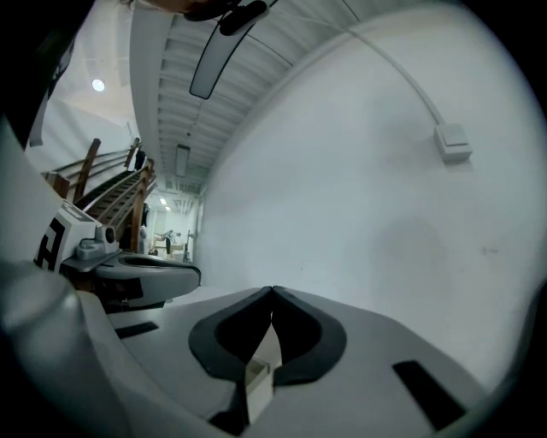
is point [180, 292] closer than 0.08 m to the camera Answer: no
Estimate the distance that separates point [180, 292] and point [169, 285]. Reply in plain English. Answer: ~0.016 m
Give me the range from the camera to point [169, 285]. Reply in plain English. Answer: Looks like 0.096 m.
